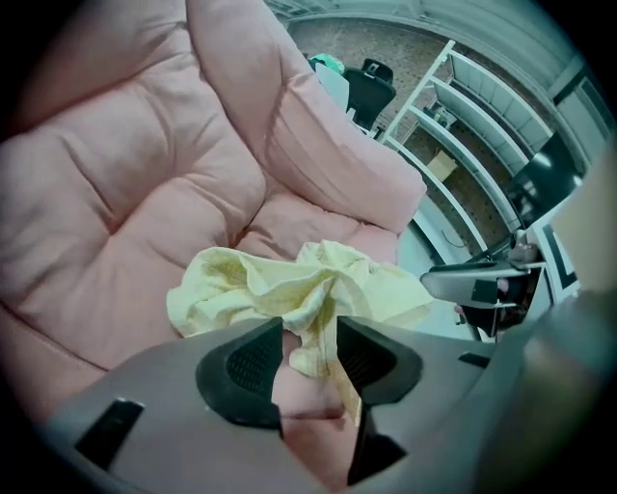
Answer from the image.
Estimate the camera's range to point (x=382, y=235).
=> 0.330 meters
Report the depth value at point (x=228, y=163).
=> 0.175 meters
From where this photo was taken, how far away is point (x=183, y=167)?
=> 0.135 meters
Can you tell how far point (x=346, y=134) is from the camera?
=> 0.221 meters
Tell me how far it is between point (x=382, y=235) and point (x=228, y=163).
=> 0.342 meters
